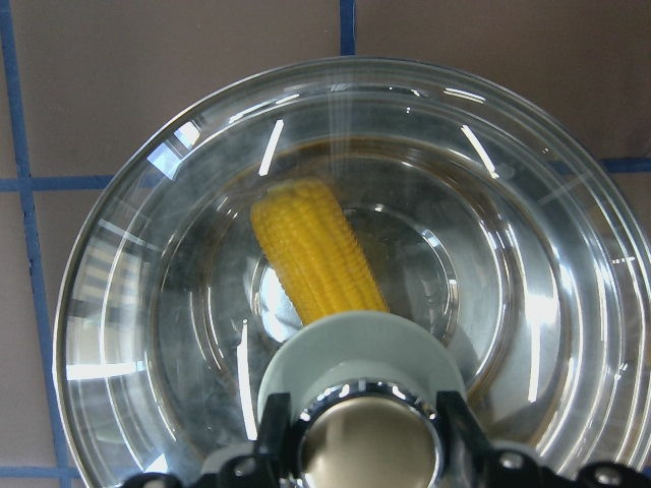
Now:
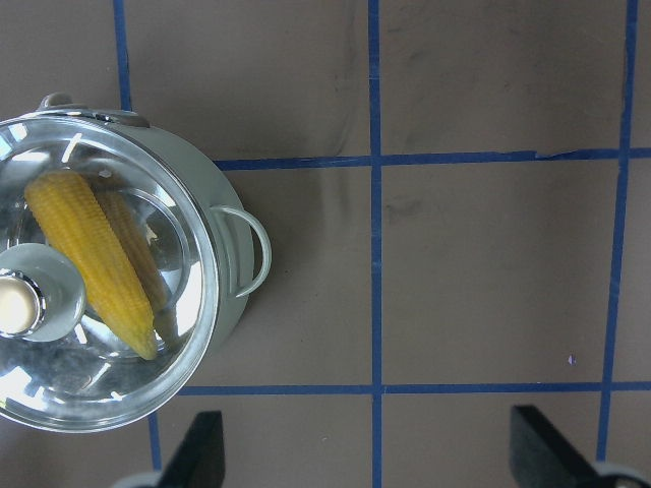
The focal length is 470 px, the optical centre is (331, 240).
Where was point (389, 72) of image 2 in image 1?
out of view
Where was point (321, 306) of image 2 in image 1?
hidden
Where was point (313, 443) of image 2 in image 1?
out of view
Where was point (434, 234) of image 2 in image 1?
out of view
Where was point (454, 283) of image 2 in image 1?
out of view
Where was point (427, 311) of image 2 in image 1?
out of view
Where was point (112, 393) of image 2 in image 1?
out of view
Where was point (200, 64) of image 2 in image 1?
[461, 27]
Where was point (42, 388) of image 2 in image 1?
out of view
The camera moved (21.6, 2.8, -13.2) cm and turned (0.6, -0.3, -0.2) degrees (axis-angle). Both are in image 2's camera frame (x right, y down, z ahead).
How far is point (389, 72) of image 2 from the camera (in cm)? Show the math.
Same point in image 1: out of view, so can't triangulate
Depth ≈ 44.5 cm
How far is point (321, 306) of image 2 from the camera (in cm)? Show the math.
Same point in image 1: hidden, so can't triangulate
Depth ≈ 48.4 cm
